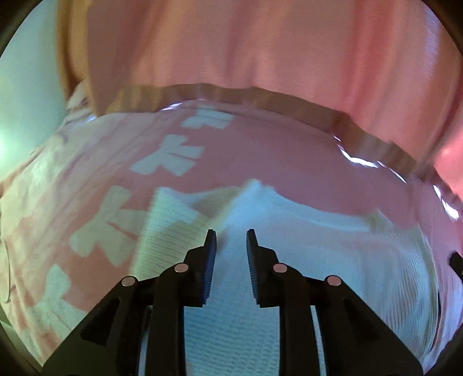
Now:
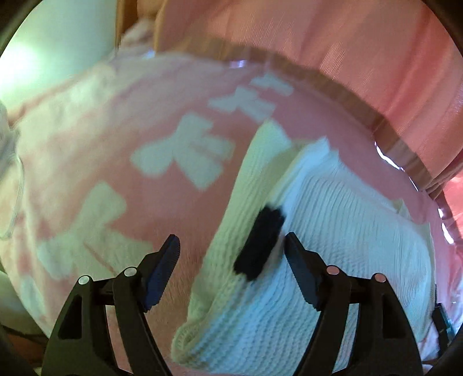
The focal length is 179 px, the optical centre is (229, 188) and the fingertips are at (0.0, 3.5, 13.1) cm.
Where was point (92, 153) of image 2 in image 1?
[46, 237]
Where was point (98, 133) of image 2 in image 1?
[49, 217]
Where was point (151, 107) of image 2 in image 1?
[85, 183]
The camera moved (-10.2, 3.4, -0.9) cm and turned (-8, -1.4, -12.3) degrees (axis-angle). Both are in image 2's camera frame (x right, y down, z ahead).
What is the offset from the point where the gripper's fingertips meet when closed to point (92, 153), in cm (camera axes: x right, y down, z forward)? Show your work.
Match in image 1: (46, 237)
Lens distortion: too large to triangulate
Estimated depth ~ 16.0 cm
Right of the camera ~ -16.0 cm
Down from the camera ~ -4.1 cm
Offset = (right, down, depth) - fingertips = (-16.0, -4.1, 16.0) - (0.0, 3.5, 13.1) = (-16.0, -7.6, 2.9) cm
Is that point where the fingertips would close? no
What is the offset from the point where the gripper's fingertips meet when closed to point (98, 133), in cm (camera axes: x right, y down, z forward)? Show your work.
Match in image 1: (49, 217)
Lens distortion: too large to triangulate
Estimated depth ~ 17.7 cm
Right of the camera ~ -16.9 cm
Down from the camera ~ -7.1 cm
Offset = (right, down, depth) - fingertips = (-16.9, -7.1, 17.7) - (0.0, 3.5, 13.1) = (-16.9, -10.6, 4.6) cm
Is that point where the fingertips would close? no
